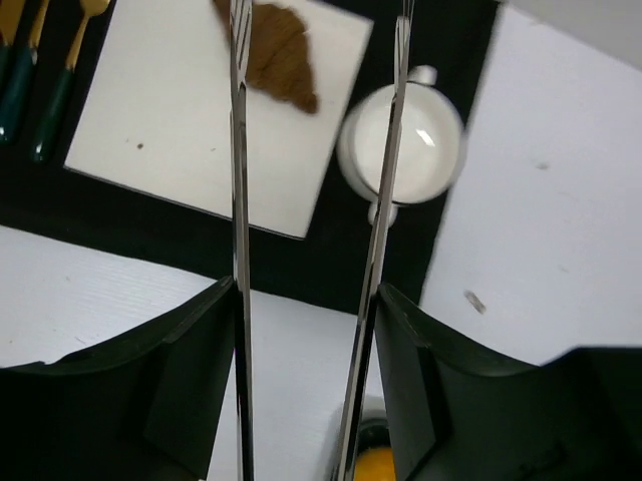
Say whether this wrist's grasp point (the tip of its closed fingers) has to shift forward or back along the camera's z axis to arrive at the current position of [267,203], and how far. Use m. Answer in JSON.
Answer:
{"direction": "forward", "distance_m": 0.206}

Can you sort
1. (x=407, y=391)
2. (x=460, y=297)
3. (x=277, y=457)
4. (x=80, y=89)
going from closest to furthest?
(x=407, y=391), (x=80, y=89), (x=277, y=457), (x=460, y=297)

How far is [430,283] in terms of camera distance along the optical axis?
411 mm

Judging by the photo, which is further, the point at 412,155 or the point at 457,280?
the point at 457,280

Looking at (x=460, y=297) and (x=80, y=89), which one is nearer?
(x=80, y=89)

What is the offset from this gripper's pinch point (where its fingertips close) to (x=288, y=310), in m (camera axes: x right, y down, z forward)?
(-0.026, 0.047, 0.233)

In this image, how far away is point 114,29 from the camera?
32.6 centimetres

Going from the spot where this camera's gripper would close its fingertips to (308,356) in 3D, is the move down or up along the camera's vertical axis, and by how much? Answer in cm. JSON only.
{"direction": "down", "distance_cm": 9.4}

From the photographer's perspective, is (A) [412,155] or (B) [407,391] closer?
(B) [407,391]

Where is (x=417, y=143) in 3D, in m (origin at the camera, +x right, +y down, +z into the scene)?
(0.093, -0.096, 0.378)

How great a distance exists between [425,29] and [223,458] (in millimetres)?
462

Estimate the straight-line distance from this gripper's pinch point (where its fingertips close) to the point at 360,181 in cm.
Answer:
21.1

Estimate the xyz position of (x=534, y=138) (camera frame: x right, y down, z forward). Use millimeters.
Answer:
(230, -114, 422)

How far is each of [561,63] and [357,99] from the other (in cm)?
23.8

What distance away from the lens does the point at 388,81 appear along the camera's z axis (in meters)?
0.378

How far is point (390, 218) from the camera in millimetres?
383

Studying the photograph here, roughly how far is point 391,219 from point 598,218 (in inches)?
10.06

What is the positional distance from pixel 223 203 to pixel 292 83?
0.389 feet

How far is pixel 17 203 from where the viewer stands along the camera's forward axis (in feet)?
1.070

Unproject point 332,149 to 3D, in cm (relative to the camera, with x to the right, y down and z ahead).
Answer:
(1.1, -8.7, 36.5)

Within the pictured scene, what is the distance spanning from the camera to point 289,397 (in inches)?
15.34

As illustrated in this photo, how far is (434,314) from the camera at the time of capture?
0.415m

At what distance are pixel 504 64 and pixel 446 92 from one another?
0.254 feet

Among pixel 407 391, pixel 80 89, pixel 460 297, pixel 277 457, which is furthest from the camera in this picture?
pixel 460 297

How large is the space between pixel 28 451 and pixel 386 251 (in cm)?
35.4

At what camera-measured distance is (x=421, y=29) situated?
379 millimetres

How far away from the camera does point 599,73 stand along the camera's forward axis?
1.409 ft
